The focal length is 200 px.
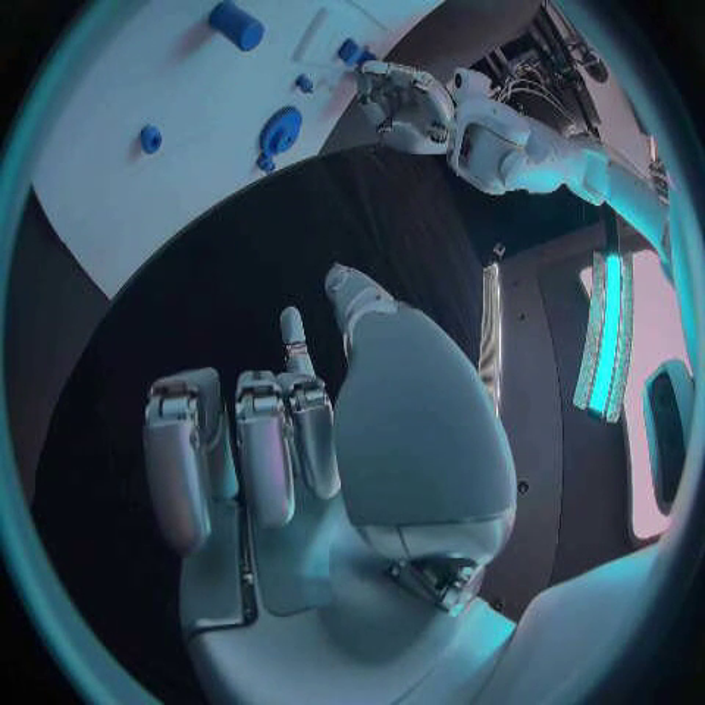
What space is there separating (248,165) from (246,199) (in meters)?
0.06

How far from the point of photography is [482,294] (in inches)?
86.30

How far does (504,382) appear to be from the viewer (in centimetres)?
153.2

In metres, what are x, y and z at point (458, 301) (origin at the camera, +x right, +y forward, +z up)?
(0.921, 1.494, 0.332)

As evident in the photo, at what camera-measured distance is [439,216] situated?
4.470ft

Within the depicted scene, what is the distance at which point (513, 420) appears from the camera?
130.5 cm

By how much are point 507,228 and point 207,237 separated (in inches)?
115.51

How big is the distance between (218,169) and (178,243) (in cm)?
9.2

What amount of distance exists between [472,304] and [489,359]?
49.9 cm

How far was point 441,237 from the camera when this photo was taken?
52.37 inches

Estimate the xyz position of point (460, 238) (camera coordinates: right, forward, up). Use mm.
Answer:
(1111, 1676, 899)

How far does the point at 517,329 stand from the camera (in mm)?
1608

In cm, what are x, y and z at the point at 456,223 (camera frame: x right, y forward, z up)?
(105.5, 163.8, 100.4)

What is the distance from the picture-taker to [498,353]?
171.5 centimetres

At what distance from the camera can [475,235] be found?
2127 millimetres

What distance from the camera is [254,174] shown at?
0.22 meters

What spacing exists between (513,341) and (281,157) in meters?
2.25

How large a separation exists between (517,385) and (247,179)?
82.32 inches
